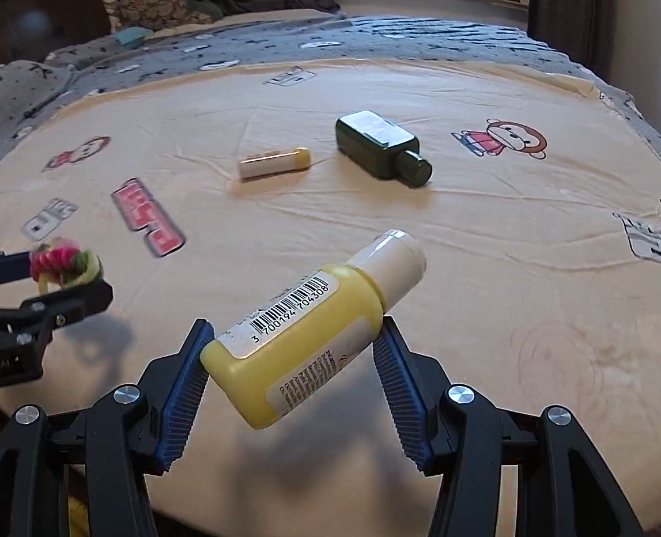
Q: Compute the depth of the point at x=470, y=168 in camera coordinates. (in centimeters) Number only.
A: 30.8
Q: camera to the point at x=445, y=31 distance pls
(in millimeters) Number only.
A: 864
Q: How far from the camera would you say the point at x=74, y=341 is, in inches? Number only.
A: 7.7
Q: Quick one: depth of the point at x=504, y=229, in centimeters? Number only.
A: 24.7
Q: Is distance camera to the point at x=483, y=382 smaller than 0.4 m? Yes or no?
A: Yes
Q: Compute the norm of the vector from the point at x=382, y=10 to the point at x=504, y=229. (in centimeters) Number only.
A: 161.8
